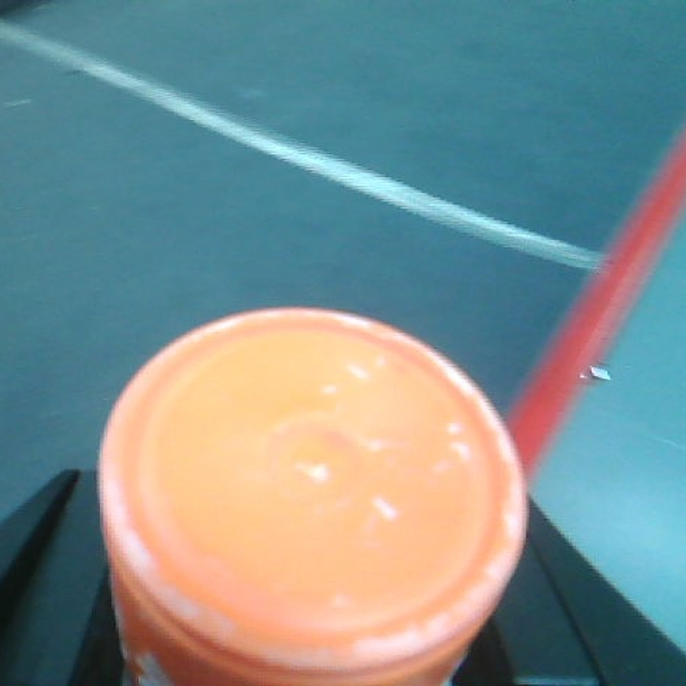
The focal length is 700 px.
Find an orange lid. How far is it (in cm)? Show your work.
Location: (312, 473)
Edge pixels: (100, 497), (526, 497)
Span in pixels = 526 - 100 = 426 px
True span ≈ 5.0 cm
Depth = focal length × true span / span in pixels = 700 × 5.0 / 426 = 8.2 cm
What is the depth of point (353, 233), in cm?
66.3
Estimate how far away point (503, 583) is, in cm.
7.7
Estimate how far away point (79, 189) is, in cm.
72.0
